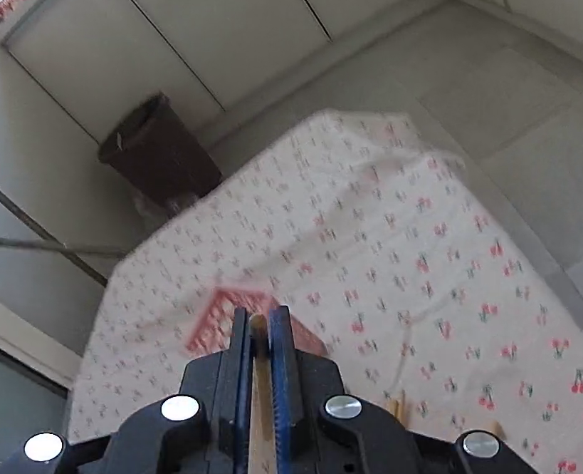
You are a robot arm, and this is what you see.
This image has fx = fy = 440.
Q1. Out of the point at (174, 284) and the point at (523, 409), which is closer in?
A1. point at (523, 409)

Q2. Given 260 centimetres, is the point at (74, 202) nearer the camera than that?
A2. Yes

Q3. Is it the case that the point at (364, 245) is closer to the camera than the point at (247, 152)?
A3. Yes

